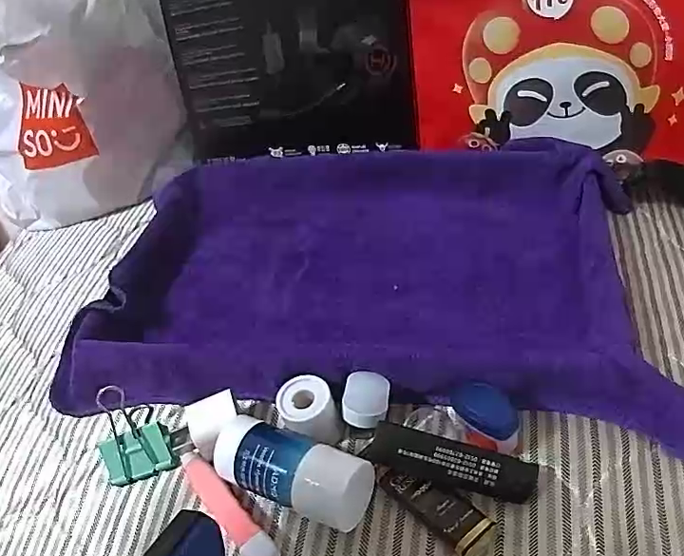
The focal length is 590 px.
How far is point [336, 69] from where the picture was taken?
Approximately 45.9cm.

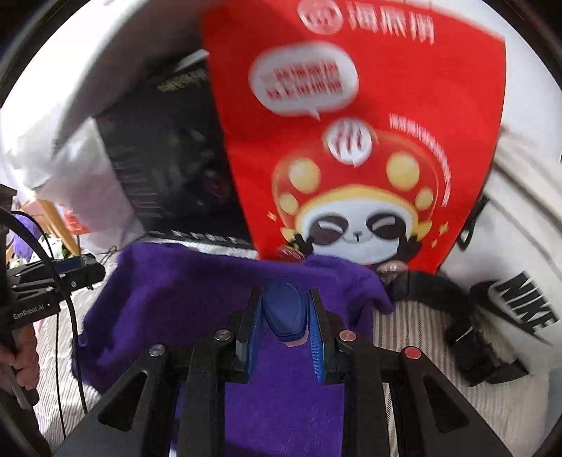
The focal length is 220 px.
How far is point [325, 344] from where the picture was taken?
Approximately 6.9cm.

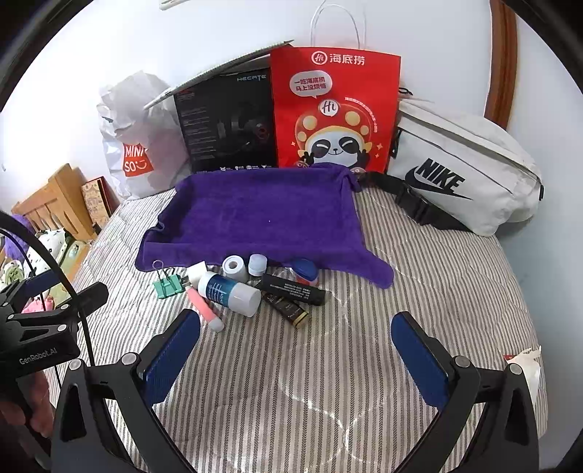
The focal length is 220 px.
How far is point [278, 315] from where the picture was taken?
Approximately 26.2cm.

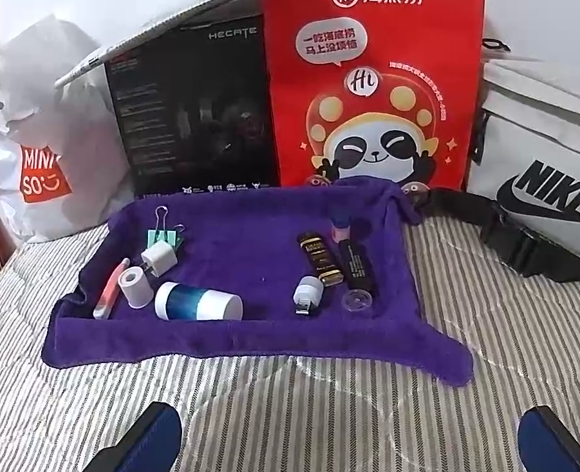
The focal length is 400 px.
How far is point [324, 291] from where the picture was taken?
Approximately 36.4cm.

